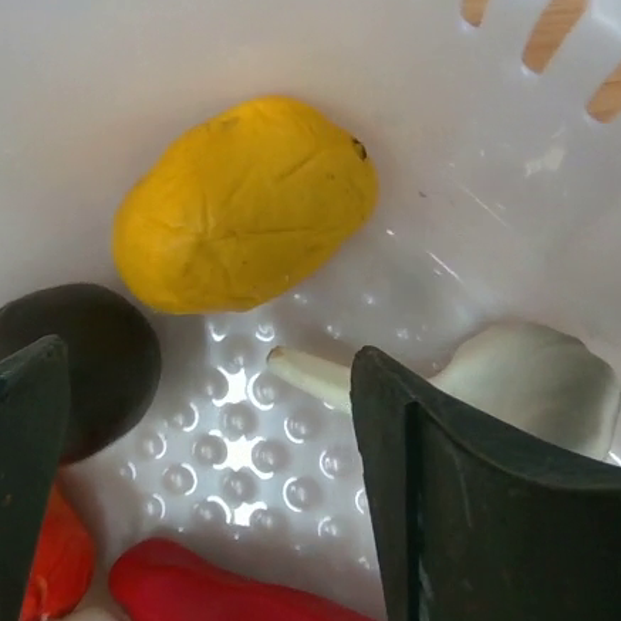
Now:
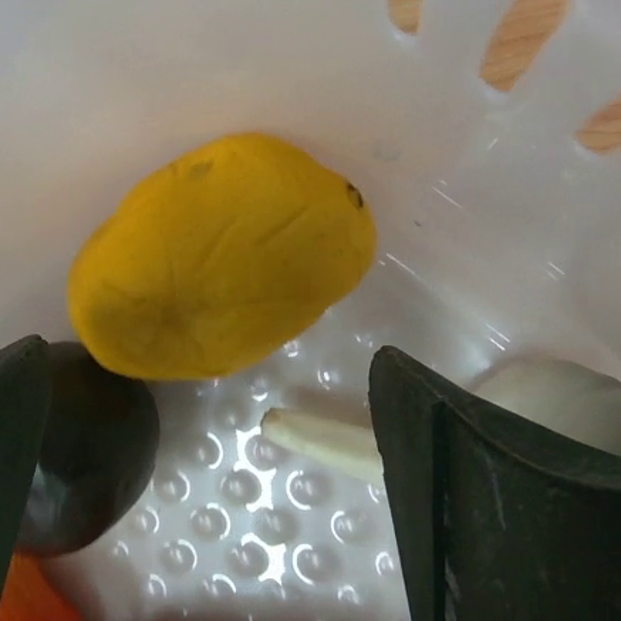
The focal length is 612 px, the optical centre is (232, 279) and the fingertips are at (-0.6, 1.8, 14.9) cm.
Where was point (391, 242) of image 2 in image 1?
[395, 209]
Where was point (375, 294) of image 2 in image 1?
[378, 258]
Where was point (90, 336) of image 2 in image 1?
[128, 270]
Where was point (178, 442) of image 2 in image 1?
[190, 375]
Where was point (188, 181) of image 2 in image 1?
[219, 133]
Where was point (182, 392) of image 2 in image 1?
[195, 328]
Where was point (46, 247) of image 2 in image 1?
[101, 178]
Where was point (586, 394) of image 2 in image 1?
[548, 347]
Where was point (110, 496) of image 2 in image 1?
[119, 414]
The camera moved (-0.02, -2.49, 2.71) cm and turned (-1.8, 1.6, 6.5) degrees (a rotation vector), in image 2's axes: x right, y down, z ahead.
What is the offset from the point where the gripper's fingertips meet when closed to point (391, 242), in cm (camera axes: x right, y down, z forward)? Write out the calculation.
Same point in image 1: (395, 209)
Lens distortion: small
With the camera's turn undone = (395, 209) rotated by (1.8, -1.6, -6.5) degrees = (368, 173)
Disparity in y = 173 - 242 = -69 px
Pixels from centre = 173 - 279 = -106 px
Depth = (focal length * move down - pixels from centre * move ahead) / disparity = (612 * (-2.49) - (-106) * 2.71) / (-69) = (-1523.88 - (-287.26)) / (-69) = -1236.62 / (-69) = 17.9 cm
Right of the camera = (x - centre x) * depth / focal length = (391 - 232) * 17.9 / 612 = 4.7 cm
Down from the camera = (y - centre y) * depth / focal length = (242 - 279) * 17.9 / 612 = -1.1 cm
From the fingertips = (right, down, depth) - fingertips = (4.7, -1.1, 17.9) - (-0.6, 1.8, 14.9) = (5.3, -2.9, 3.0) cm
Is that point where the fingertips would close? no
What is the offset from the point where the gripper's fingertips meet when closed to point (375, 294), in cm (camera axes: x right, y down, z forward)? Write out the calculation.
Same point in image 1: (378, 258)
Lens distortion: small
With the camera's turn undone = (378, 258) rotated by (1.8, -1.6, -6.5) degrees = (356, 224)
Disparity in y = 224 - 294 = -70 px
Pixels from centre = 224 - 279 = -55 px
Depth = (focal length * move down - pixels from centre * move ahead) / disparity = (612 * (-2.49) - (-55) * 2.71) / (-70) = (-1523.88 - (-149.05)) / (-70) = -1374.83 / (-70) = 19.6 cm
Right of the camera = (x - centre x) * depth / focal length = (375 - 232) * 19.6 / 612 = 4.6 cm
Down from the camera = (y - centre y) * depth / focal length = (294 - 279) * 19.6 / 612 = 0.5 cm
From the fingertips = (right, down, depth) - fingertips = (4.6, 0.5, 19.6) - (-0.6, 1.8, 14.9) = (5.2, -1.3, 4.7) cm
Is that point where the fingertips would close? no
